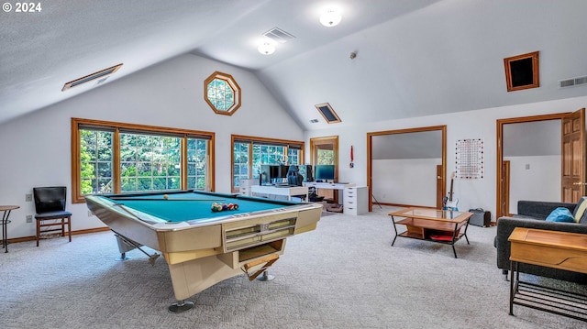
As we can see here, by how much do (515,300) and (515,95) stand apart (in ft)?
13.2

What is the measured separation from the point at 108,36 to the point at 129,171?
3.39m

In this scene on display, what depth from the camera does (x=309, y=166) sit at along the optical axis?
7090 millimetres

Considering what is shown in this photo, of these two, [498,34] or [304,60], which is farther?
[304,60]

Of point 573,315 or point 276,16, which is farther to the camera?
point 276,16

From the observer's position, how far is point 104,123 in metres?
4.90

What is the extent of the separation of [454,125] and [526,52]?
1782 mm

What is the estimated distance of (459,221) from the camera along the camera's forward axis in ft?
11.1

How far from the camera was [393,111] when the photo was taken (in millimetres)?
6371

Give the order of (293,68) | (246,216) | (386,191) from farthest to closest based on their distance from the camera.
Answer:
(386,191), (293,68), (246,216)

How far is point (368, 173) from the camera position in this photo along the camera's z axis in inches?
280

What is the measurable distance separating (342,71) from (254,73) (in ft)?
7.35

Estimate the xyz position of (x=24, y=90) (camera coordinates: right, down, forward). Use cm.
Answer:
(-259, -72, 280)

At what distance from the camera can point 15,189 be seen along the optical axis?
4.22m

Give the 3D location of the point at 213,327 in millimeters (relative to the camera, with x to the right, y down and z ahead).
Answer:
(-535, 1089, 1941)

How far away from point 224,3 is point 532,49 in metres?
4.33

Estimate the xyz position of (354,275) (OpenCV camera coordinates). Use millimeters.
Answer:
(603, 1097, 2877)

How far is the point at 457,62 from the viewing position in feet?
15.9

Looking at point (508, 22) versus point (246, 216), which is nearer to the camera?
point (246, 216)

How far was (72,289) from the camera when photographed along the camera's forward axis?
258 centimetres

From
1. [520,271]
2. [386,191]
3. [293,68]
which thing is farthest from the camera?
[386,191]

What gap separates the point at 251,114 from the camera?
6906 mm

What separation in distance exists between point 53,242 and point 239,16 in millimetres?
4105
